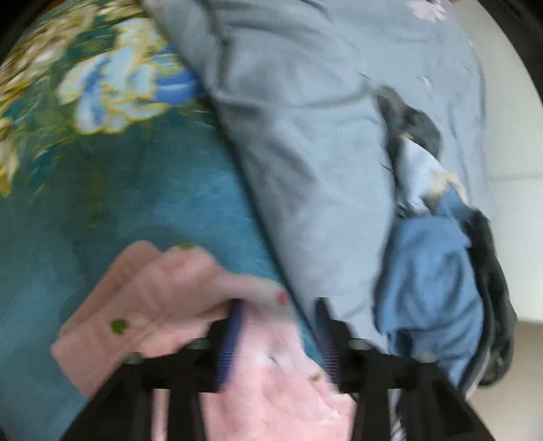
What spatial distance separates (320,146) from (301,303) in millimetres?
144

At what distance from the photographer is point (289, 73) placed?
0.150 meters

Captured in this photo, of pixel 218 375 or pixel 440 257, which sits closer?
pixel 218 375

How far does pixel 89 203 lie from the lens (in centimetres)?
14.6

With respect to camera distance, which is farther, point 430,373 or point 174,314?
point 174,314

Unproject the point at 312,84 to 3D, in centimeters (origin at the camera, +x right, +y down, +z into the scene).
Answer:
(3.3, -11.4, 15.6)

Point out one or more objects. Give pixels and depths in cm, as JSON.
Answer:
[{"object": "teal floral bedspread", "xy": [93, 193], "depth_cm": 14.8}]

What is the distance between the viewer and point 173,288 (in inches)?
5.09

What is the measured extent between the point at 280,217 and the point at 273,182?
1.15 inches

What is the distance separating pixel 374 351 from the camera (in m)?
0.067

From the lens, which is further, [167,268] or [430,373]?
[167,268]

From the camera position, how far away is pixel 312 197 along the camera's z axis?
0.580ft

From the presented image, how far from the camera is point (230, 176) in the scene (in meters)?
0.196

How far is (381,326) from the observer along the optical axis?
21.5 centimetres

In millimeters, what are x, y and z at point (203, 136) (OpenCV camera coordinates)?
(-63, -79, 189)

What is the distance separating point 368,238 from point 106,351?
25.4cm

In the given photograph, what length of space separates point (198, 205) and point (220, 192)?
0.023m

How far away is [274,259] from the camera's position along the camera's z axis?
0.672ft
